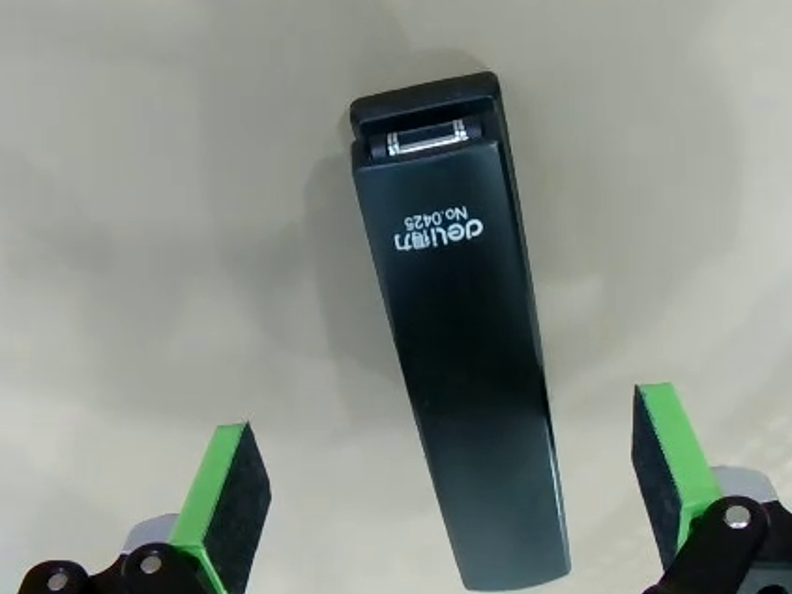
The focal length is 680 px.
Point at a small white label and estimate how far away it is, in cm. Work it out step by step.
Location: (446, 225)
Edges: (393, 238), (479, 219)
Span in pixels = √((479 - 393)² + (238 - 219)²) = 88 px
Physical span ≈ 1.5 cm
Distance = focal length · physical span / span in pixels = 680 · 1.5 / 88 = 11.6 cm
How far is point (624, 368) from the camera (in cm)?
19.2
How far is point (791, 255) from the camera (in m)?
0.169
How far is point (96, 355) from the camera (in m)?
0.195
